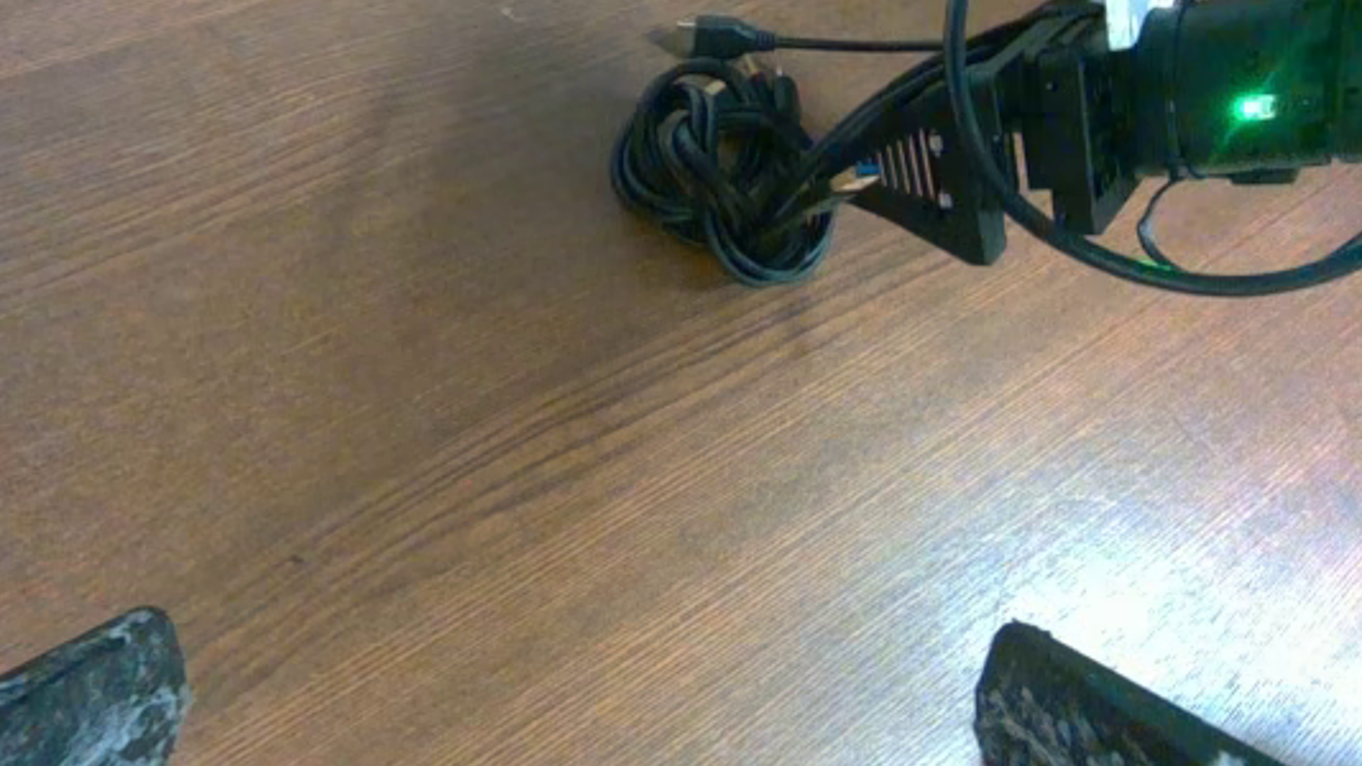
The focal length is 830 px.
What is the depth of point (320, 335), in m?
0.34
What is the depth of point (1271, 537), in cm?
40.4
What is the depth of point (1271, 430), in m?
0.43
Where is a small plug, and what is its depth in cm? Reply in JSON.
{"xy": [706, 37], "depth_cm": 42.8}
